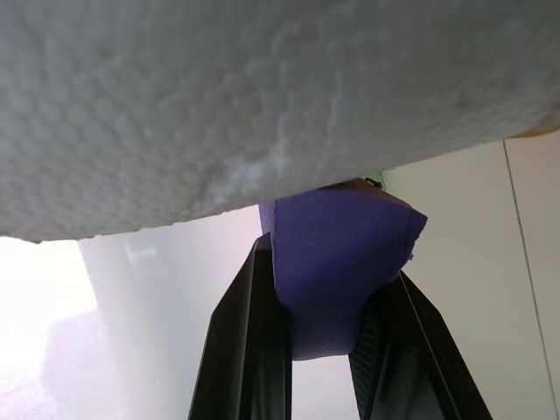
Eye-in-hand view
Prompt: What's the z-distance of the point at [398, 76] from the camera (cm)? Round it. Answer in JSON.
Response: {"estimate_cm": 4}

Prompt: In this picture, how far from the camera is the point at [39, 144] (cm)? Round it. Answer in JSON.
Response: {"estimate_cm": 4}

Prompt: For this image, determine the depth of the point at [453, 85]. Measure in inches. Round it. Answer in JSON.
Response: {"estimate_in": 2}

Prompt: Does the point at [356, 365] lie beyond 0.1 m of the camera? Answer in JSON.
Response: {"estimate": false}

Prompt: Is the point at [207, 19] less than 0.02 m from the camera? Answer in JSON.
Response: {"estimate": false}

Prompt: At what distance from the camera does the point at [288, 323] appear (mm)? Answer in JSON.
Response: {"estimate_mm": 67}

